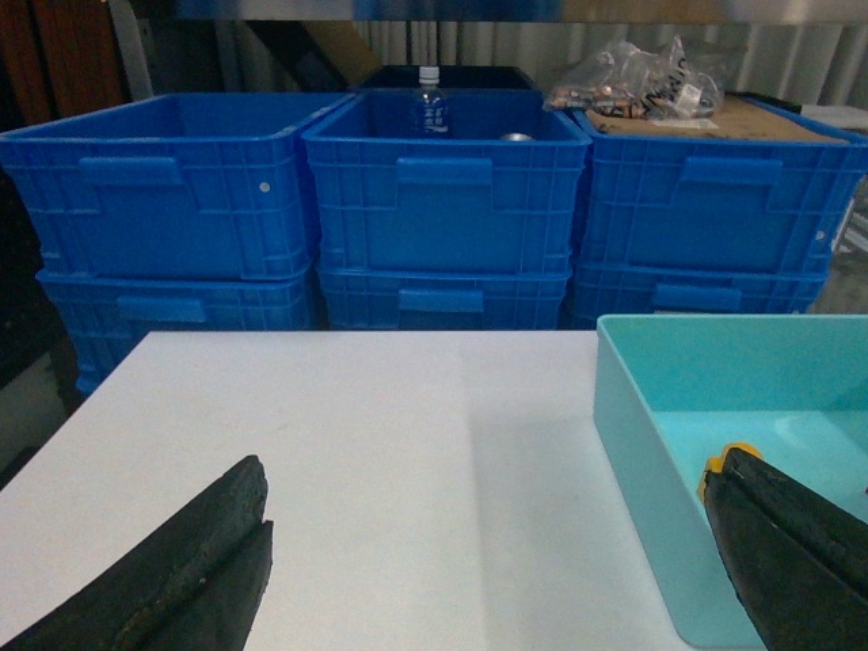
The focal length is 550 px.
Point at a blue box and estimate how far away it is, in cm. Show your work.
Location: (362, 299)
Opposite edges: (326, 297), (559, 306)
Apparent span = sqrt((559 - 326)**2 + (306 - 297)**2) = 233 px
Real span ~ 28.9 cm
Depth = focal length * real span / apparent span = 550 * 28.9 / 233 = 68.2 cm
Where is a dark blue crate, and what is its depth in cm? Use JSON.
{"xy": [110, 315], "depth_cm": 65.0}
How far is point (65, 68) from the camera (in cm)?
83.5
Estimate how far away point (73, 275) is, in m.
0.629
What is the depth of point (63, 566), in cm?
36.6
